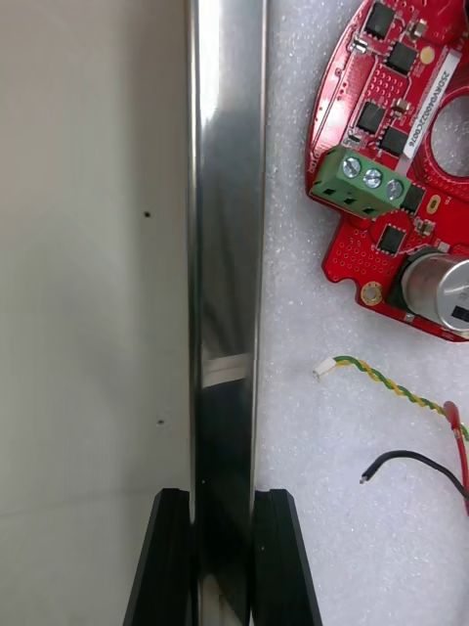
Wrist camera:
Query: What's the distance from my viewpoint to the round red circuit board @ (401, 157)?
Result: 4.6 in
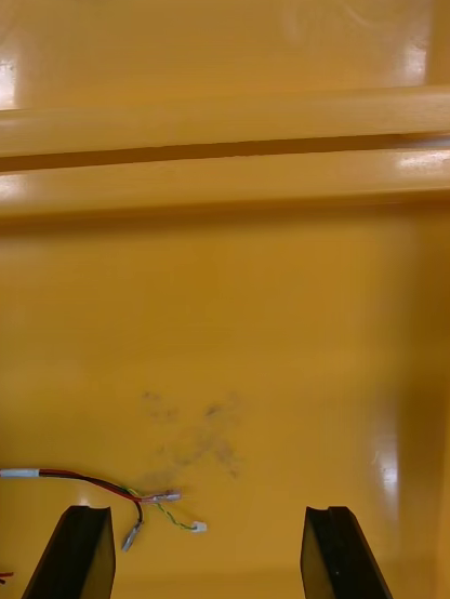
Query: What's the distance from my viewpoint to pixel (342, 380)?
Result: 9.5 in
